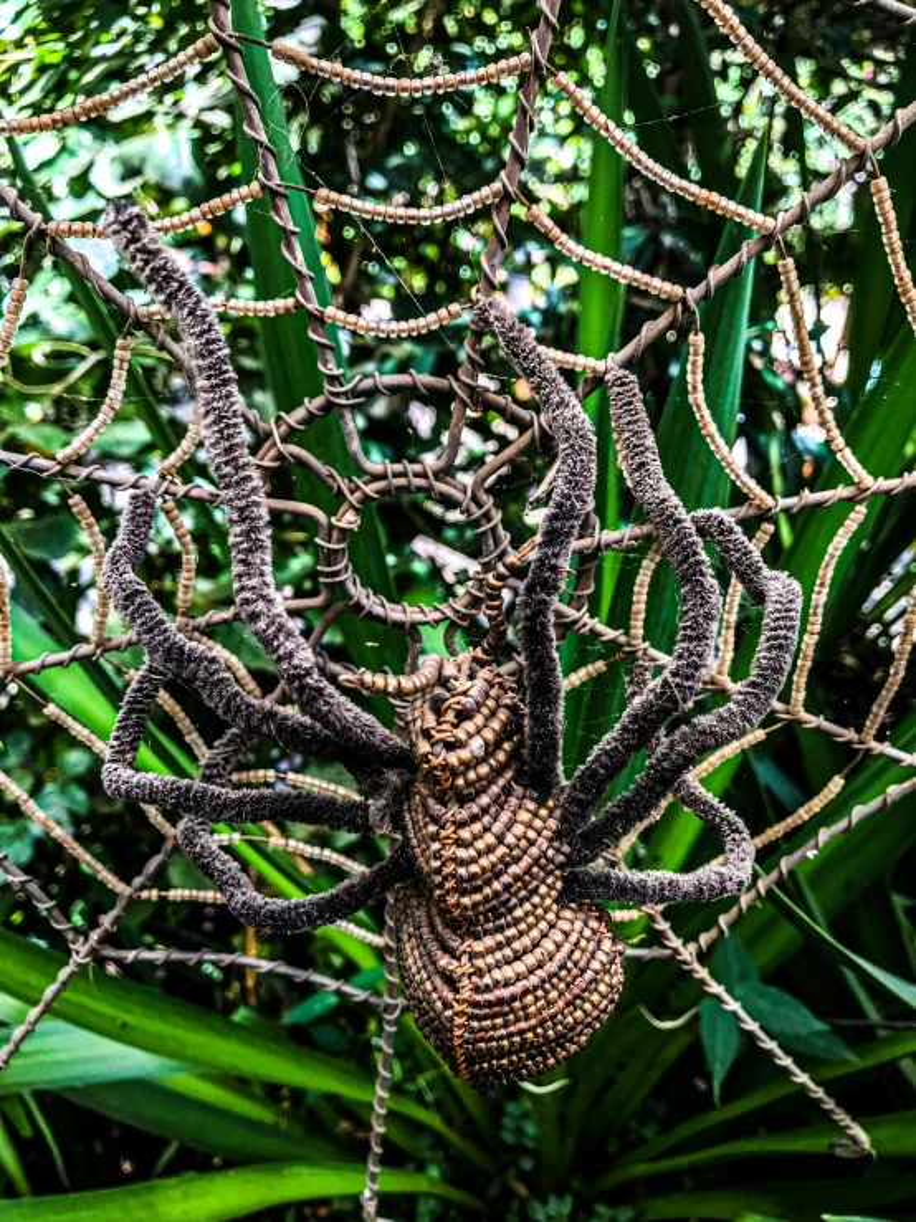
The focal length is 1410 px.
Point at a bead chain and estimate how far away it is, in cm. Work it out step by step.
Pixel: (399, 83)
Endpoints: (273, 57), (528, 70)
Size in pixels = sqrt((528 - 273)**2 + (70 - 57)**2) = 255 px
Actual size ~ 7.9 cm
Depth = focal length * actual size / size in pixels = 1410 * 7.9 / 255 = 43.7 cm
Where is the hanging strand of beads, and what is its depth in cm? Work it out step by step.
Pixel: (815, 374)
Endpoints: (779, 260), (860, 486)
Size in pixels = sqrt((860 - 779)**2 + (486 - 260)**2) = 240 px
Actual size ~ 8.3 cm
Depth = focal length * actual size / size in pixels = 1410 * 8.3 / 240 = 48.8 cm
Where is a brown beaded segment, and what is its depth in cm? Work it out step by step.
Pixel: (493, 892)
Endpoints: (447, 660), (526, 1077)
Size in pixels = sqrt((526 - 447)**2 + (1077 - 660)**2) = 424 px
Actual size ~ 13.2 cm
Depth = focal length * actual size / size in pixels = 1410 * 13.2 / 424 = 43.9 cm
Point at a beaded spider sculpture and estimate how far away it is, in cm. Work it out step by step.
Pixel: (460, 735)
Endpoints: (109, 212), (619, 986)
Size in pixels = sqrt((619 - 109)**2 + (986 - 212)**2) = 927 px
Actual size ~ 28.7 cm
Depth = focal length * actual size / size in pixels = 1410 * 28.7 / 927 = 43.7 cm
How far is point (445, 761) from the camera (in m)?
0.421
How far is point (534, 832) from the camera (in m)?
0.442
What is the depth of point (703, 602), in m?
0.414
